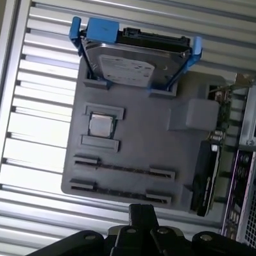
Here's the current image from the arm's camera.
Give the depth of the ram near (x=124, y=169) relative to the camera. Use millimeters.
Depth: 368 mm.
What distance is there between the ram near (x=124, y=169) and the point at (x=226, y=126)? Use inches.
Around 6.0 in, point to point.
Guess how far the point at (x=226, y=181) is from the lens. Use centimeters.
I'd estimate 38.2 cm.
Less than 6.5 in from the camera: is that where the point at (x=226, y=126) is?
No
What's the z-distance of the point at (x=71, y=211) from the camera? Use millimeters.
Roughly 375 mm.
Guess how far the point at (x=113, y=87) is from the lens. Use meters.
The camera is 0.370 m from the point at (x=113, y=87).
